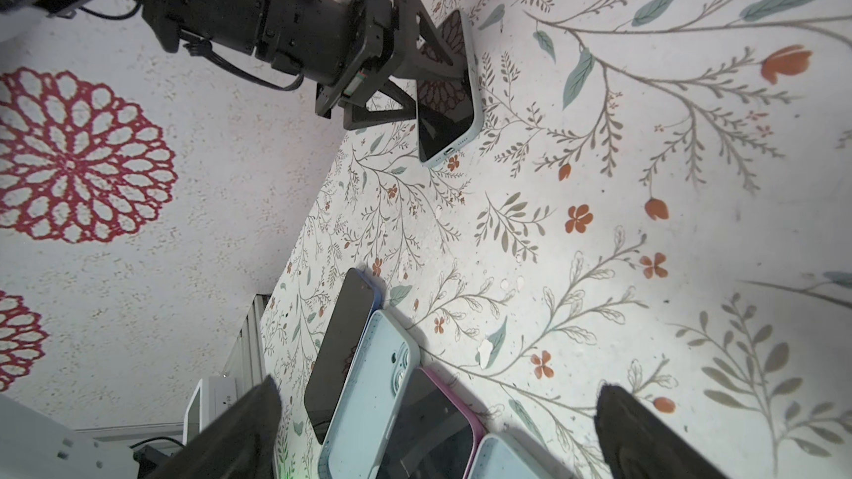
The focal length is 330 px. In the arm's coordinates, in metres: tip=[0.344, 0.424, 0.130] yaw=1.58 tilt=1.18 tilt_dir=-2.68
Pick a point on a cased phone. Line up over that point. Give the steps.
Cased phone: at (443, 128)
Going straight down, the gripper lands at: (599, 408)
Offset right in the picture ≈ -0.081 m
Offset up in the picture ≈ 0.209 m
Picture right, in the arm's axes = (cos(yaw), sin(yaw)) = (cos(1.58), sin(1.58)) = (-0.009, 1.000)
Picture up, in the arm's axes = (-sin(yaw), cos(yaw)) = (-1.000, -0.009)
Move = offset right · picture right + offset up · picture up = -0.081 · (-0.009, 1.000) + 0.209 · (-1.000, -0.009) = (-0.208, -0.083) m
Goal = tip + move = (0.344, 0.424) + (-0.208, -0.083) = (0.136, 0.341) m
Length of the move = √((-0.208)² + (-0.083)²) = 0.224 m
Lined up before moving (within 0.02 m)? 0.224 ≥ 0.02, so no
